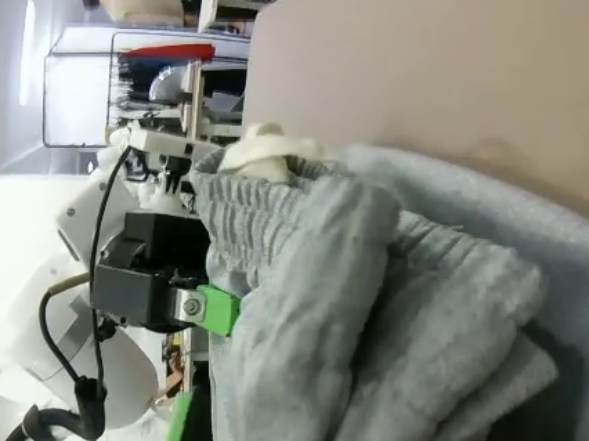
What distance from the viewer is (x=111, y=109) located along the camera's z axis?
405.8 cm

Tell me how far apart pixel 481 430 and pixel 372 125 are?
212 mm

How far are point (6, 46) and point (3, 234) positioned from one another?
1.678 meters

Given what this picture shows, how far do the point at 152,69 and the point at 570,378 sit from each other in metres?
4.127

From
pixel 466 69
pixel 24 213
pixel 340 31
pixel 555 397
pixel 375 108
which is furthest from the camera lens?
pixel 24 213

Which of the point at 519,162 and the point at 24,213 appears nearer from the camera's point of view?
the point at 519,162

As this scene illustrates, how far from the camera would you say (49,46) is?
3861 millimetres

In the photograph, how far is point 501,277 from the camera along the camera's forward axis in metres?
0.089

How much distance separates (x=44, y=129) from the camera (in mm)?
4060

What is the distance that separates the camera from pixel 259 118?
61.3cm

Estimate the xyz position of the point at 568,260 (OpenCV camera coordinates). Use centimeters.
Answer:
(6.5, 0.8, 10.6)

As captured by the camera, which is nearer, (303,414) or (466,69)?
(303,414)

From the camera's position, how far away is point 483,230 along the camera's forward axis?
14.5cm

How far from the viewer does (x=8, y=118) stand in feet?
13.183

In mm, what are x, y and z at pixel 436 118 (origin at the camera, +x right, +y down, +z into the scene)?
(61, -45, 210)

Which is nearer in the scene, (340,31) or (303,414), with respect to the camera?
(303,414)

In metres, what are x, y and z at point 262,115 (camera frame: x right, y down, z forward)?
(-0.038, -0.126, 0.589)

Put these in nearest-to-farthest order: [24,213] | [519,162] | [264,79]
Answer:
[519,162]
[264,79]
[24,213]

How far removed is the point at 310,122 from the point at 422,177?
23.0 cm

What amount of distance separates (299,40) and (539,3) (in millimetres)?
328

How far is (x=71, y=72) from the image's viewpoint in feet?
12.988

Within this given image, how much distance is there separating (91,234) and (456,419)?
0.334m

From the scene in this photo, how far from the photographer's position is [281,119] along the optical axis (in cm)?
49.5
